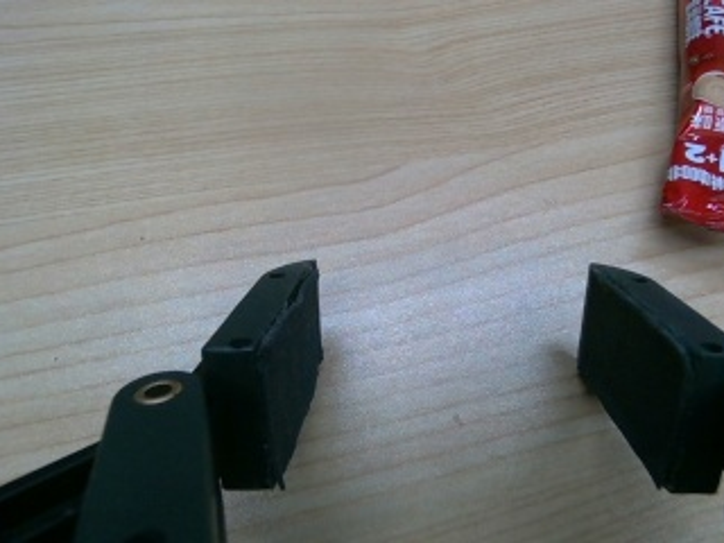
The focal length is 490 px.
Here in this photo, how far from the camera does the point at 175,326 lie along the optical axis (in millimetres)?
116

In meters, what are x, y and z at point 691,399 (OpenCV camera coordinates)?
(0.044, 0.017, 0.062)

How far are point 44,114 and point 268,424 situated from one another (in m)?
0.14

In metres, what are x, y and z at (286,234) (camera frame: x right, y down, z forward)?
(-0.019, -0.010, 0.127)

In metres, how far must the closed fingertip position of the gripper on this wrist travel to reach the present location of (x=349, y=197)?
0.04

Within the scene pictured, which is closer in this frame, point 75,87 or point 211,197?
point 211,197

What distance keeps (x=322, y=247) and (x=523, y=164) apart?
0.06 m

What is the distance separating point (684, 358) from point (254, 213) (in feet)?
0.34

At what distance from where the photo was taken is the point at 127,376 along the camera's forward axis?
0.11 metres

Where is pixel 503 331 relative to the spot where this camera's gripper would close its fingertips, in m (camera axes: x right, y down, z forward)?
(0.013, 0.006, -0.002)

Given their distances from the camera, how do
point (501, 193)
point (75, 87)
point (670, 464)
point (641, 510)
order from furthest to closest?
1. point (75, 87)
2. point (501, 193)
3. point (641, 510)
4. point (670, 464)

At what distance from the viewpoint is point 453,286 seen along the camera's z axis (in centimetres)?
11.7

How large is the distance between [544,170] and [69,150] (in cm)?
13.4

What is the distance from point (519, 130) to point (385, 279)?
6.3 centimetres

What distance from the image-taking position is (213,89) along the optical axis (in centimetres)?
15.7

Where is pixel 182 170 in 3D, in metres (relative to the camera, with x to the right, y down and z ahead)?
(-0.049, -0.028, 0.140)

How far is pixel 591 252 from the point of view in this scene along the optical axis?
11.9 cm

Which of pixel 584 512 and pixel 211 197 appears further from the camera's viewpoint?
pixel 211 197

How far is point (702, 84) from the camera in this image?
130mm

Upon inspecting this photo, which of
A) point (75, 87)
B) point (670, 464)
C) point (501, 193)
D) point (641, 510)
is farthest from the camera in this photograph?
point (75, 87)

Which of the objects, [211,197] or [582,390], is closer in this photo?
[582,390]

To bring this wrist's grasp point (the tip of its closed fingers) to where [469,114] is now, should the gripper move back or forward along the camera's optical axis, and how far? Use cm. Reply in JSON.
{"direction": "forward", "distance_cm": 3.3}

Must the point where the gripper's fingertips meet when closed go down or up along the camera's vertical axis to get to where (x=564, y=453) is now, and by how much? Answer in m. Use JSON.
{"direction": "down", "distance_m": 0.029}

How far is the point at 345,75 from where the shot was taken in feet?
0.51

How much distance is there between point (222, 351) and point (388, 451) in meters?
0.05

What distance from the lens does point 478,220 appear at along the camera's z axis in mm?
126

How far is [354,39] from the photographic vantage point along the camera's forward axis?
16.6 cm
